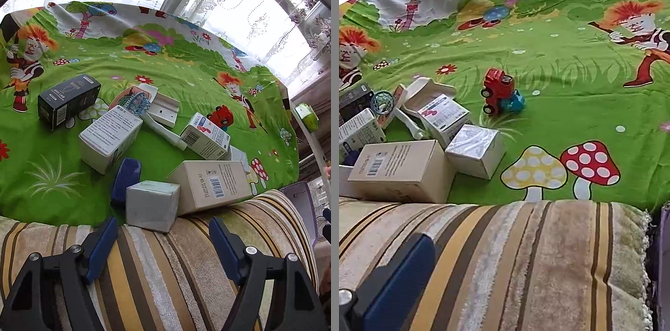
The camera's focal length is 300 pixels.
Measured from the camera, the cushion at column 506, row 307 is 13 cm away.
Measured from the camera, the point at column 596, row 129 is 30 cm away.
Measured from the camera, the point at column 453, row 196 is 30 cm away.
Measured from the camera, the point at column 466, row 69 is 46 cm away.
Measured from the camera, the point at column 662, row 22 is 41 cm away.
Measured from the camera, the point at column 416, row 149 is 28 cm away.
